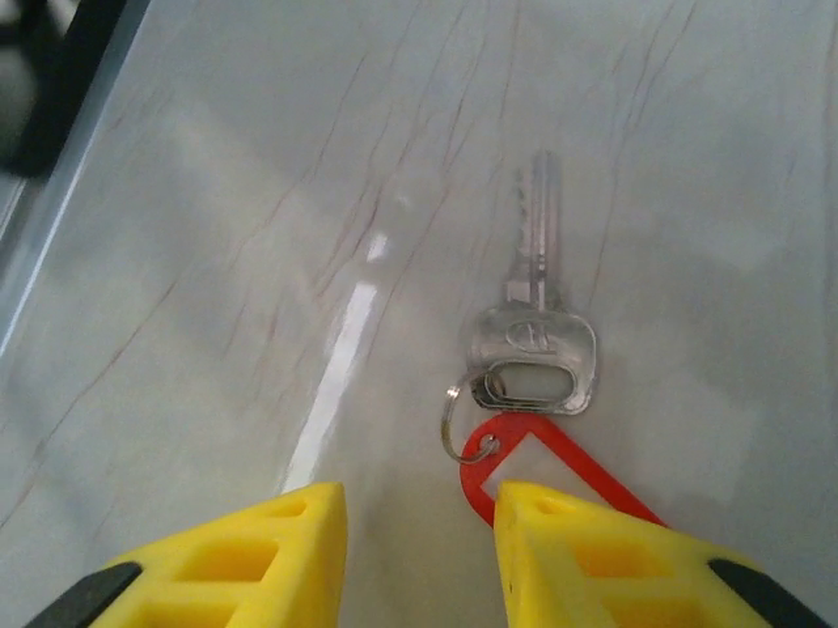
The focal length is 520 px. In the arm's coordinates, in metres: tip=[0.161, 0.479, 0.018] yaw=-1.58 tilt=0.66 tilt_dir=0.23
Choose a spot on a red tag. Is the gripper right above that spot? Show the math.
Red tag: pixel (557, 469)
Spot straight below the gripper: (427, 503)
Error right in the picture ≈ 0.025 m
Error up in the picture ≈ 0.006 m
Picture right, in the arm's axes = (cos(yaw), sin(yaw)) = (cos(-1.58), sin(-1.58)) = (-0.009, -1.000)
Picture up, in the arm's axes = (-sin(yaw), cos(yaw)) = (1.000, -0.009)
Move = error right × picture right + error up × picture up = 0.025 × (-0.009, -1.000) + 0.006 × (1.000, -0.009) = (0.006, -0.025) m
New position = tip + move = (0.161, 0.479) + (0.006, -0.025) = (0.167, 0.454) m
Distance to move = √(0.006² + (-0.025)²) = 0.026 m
Lined up (within 0.02 m)? 0.026 ≥ 0.02, so no
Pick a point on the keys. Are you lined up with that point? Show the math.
Keys: pixel (537, 343)
Spot straight below the gripper: (427, 503)
Error right in the picture ≈ 0.022 m
Error up in the picture ≈ 0.030 m
Picture right, in the arm's axes = (cos(yaw), sin(yaw)) = (cos(-1.58), sin(-1.58)) = (-0.009, -1.000)
Picture up, in the arm's axes = (-sin(yaw), cos(yaw)) = (1.000, -0.009)
Move = error right × picture right + error up × picture up = 0.022 × (-0.009, -1.000) + 0.030 × (1.000, -0.009) = (0.030, -0.022) m
New position = tip + move = (0.161, 0.479) + (0.030, -0.022) = (0.191, 0.457) m
Distance to move = √(0.030² + (-0.022)²) = 0.037 m
Lined up (within 0.02 m)? 0.037 ≥ 0.02, so no
